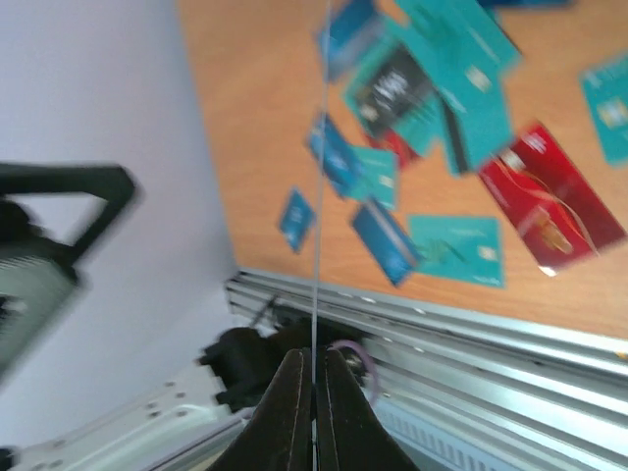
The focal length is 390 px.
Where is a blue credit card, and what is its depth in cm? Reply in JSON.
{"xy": [387, 240], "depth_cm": 37.1}
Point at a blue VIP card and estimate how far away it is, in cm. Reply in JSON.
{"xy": [458, 247], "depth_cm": 30.6}
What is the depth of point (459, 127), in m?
0.278
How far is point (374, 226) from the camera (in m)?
0.380
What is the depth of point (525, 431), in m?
0.294
